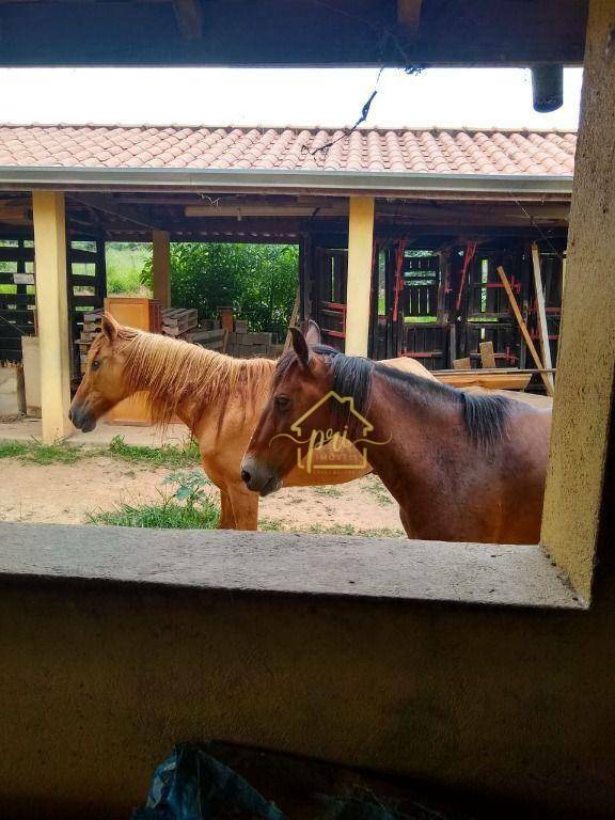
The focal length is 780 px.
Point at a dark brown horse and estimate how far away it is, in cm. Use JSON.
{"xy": [410, 443], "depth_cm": 317.6}
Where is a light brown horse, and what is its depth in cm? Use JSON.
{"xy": [195, 401], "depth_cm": 430.6}
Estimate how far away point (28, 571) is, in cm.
228.9
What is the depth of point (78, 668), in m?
2.31
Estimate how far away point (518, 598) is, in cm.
226.4
